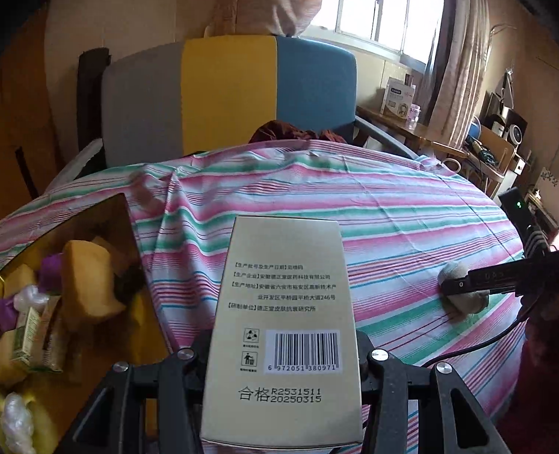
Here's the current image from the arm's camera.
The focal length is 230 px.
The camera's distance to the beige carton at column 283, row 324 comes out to 79 millimetres.
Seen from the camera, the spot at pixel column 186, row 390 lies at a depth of 56 millimetres.
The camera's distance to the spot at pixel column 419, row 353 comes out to 165 millimetres.
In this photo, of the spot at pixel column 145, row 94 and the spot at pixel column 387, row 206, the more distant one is the spot at pixel column 145, row 94.
